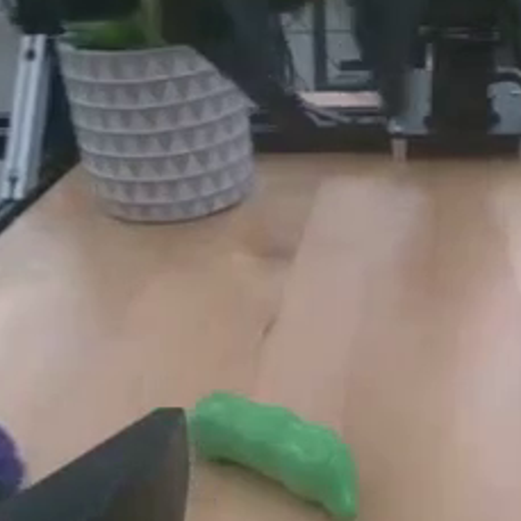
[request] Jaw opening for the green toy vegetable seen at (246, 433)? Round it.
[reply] 3 cm
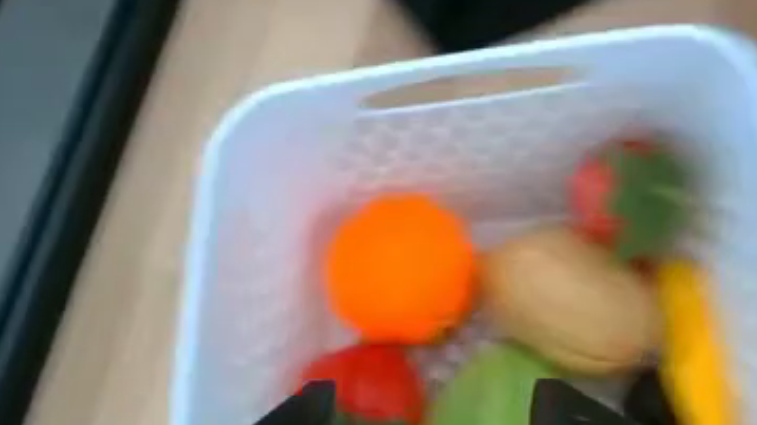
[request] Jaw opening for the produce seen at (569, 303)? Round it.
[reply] 3 cm
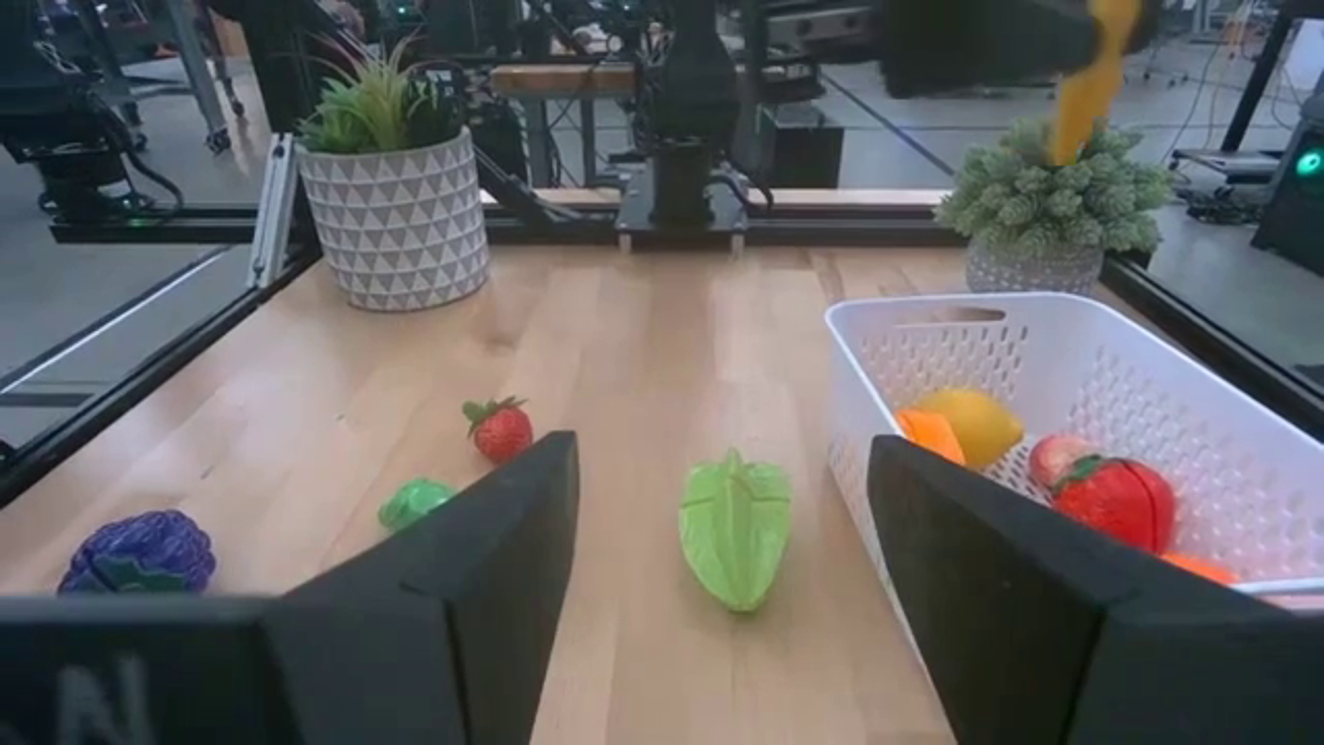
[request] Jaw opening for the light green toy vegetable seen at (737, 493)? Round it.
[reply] 5 cm
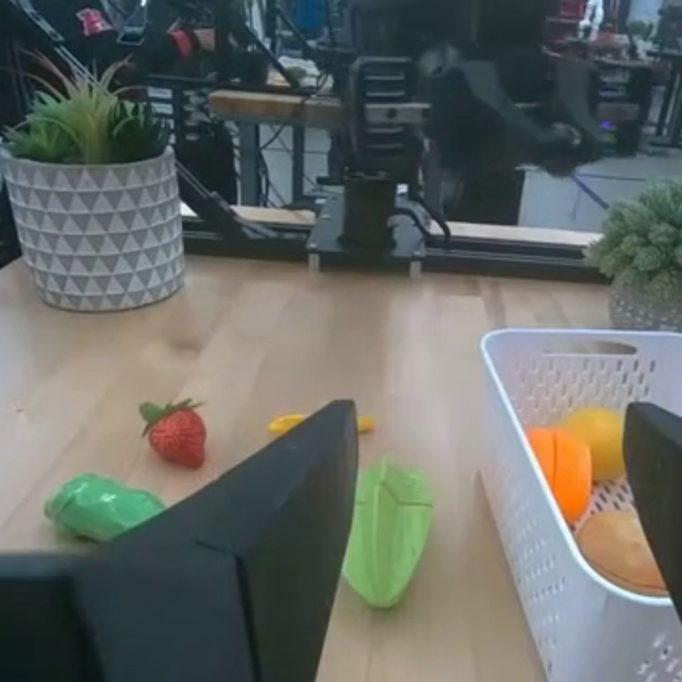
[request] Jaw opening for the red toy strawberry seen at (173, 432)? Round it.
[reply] 3 cm
